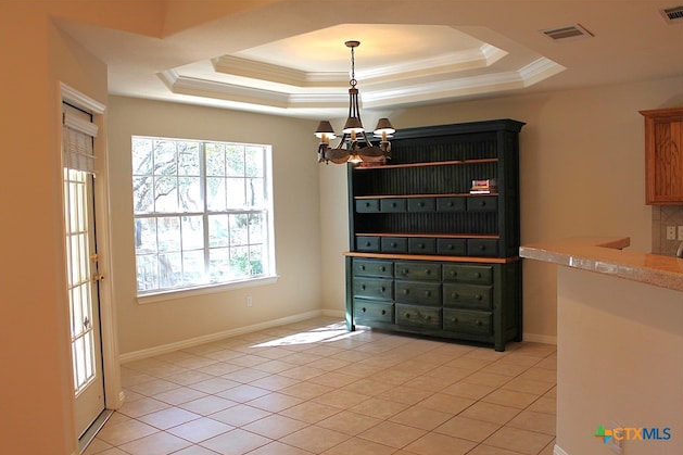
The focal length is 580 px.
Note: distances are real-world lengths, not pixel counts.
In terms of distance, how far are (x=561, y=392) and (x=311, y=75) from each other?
12.8 ft

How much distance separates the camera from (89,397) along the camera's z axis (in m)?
3.74

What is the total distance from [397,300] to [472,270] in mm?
904

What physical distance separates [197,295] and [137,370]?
106 centimetres

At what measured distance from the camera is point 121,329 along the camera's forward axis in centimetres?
525

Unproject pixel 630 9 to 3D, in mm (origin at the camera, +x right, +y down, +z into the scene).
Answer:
(1553, -1174, 3098)

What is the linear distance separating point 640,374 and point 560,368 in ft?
2.22

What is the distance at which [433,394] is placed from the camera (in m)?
4.22

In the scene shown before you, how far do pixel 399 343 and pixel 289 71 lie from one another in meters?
2.87

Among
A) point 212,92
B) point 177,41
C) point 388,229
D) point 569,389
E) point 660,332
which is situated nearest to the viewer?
point 660,332

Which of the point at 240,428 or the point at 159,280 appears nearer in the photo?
the point at 240,428

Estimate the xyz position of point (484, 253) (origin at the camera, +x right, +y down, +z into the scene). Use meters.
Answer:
(1.36, 0.25, 5.47)

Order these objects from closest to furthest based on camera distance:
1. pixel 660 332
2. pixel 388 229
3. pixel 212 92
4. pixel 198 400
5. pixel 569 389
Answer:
pixel 660 332 → pixel 569 389 → pixel 198 400 → pixel 212 92 → pixel 388 229

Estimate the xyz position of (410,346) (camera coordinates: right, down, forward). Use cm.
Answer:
(68, 116, 560)

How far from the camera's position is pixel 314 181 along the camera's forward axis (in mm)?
7118

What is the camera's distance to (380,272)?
19.9 feet

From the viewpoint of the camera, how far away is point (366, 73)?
223 inches

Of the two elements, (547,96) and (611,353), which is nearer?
(611,353)

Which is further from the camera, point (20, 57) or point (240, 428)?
point (240, 428)

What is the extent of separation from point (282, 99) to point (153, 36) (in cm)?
262

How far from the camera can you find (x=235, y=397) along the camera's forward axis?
427 centimetres

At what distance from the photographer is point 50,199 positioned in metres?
3.06

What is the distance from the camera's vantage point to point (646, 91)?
4982 mm
